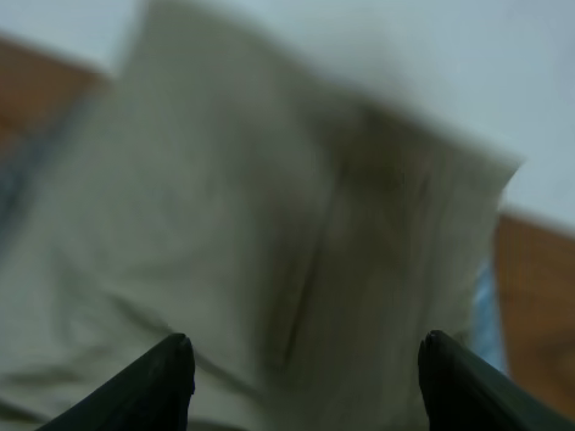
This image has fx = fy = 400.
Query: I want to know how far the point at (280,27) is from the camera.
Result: 28.8 cm
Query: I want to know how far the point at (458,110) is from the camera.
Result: 28.0 cm
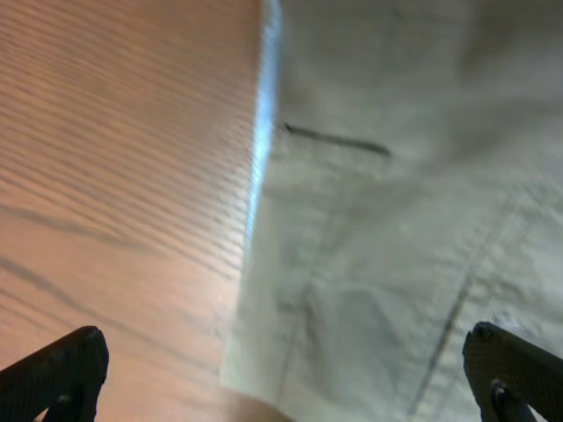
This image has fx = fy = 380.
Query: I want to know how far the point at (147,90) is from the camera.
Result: 18.0 cm
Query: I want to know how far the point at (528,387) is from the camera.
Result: 7.2 cm
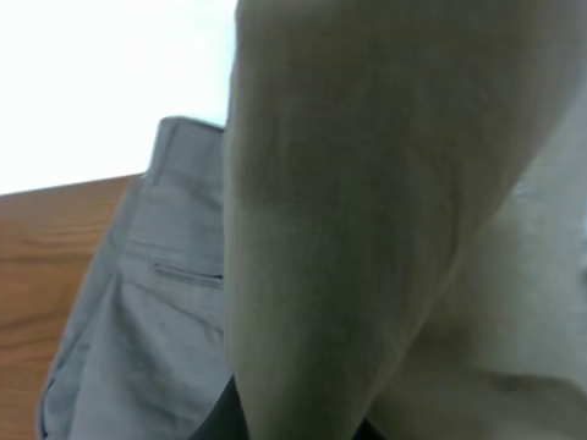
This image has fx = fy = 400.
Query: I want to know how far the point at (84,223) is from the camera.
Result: 35.1 cm
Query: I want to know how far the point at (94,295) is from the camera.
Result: 29.2 cm
